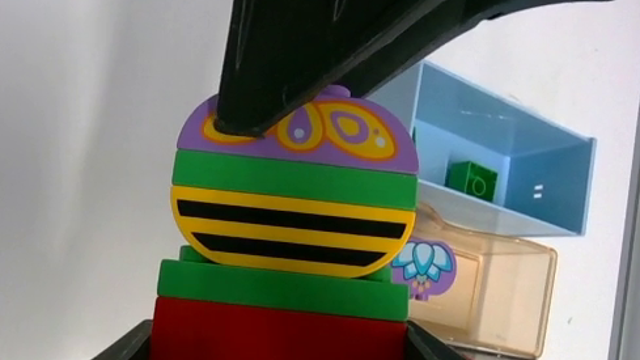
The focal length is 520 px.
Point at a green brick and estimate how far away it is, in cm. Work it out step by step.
Pixel: (470, 180)
Edge pixels: (448, 171), (495, 186)
Apparent span = √((495 − 448)² + (186 − 171)²) = 49 px
True span ≈ 3.9 cm
Depth = focal length × true span / apparent span = 520 × 3.9 / 49 = 41.4 cm
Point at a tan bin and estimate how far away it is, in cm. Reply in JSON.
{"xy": [507, 299], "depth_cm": 40.0}
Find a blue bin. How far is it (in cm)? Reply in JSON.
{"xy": [546, 155], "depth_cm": 40.6}
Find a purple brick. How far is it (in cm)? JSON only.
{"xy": [424, 267], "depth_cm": 35.6}
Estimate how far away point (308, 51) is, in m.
0.119
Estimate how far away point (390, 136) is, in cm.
12.4
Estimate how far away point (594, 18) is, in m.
0.489
